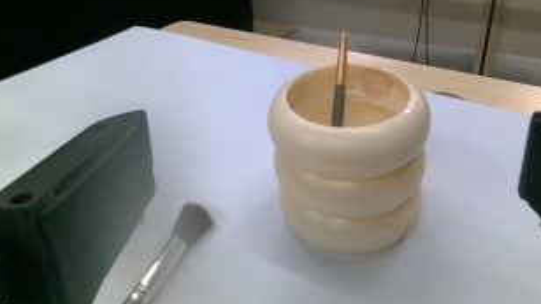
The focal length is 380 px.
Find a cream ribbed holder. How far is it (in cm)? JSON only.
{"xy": [350, 167], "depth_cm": 21.1}
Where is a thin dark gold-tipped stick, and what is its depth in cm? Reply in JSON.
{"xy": [339, 94], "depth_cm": 26.0}
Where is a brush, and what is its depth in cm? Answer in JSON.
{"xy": [194, 217], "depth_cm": 27.2}
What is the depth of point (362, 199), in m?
0.225
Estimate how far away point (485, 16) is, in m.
1.405
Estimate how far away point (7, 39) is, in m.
1.043
